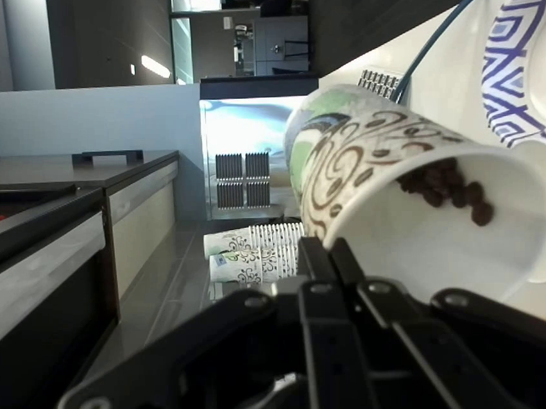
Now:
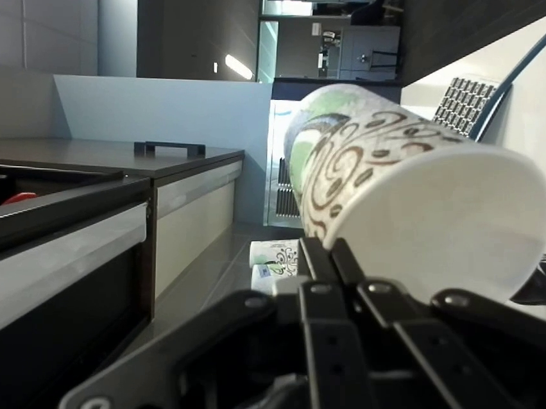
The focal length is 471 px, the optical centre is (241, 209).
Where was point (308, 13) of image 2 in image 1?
[217, 8]
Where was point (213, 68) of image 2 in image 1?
[131, 70]
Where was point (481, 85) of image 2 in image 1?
[386, 77]
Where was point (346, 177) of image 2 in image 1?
moved
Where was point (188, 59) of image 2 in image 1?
[104, 64]
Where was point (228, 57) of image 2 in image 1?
[144, 58]
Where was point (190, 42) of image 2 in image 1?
[106, 47]
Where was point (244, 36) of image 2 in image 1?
[157, 35]
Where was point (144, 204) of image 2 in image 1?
[99, 214]
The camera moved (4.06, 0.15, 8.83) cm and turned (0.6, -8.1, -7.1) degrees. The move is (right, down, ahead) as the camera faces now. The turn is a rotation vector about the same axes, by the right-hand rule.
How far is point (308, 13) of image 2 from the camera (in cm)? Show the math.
Same point in image 1: (217, 8)
Lens distortion: small
With the camera's turn undone = (217, 8) rotated by (-0.6, 8.1, 7.1) degrees = (308, 15)
Parallax in y = 15 − 13 = 2 px, too small to triangulate
Depth by eye ≈ 652.6 cm
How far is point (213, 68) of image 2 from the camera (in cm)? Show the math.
Same point in image 1: (131, 70)
Lens distortion: small
With the camera's turn undone = (131, 70) rotated by (-0.6, 8.1, 7.1) degrees = (217, 70)
Parallax in x = 217 − 213 = 4 px, too small to triangulate
Depth by eye ≈ 536.3 cm
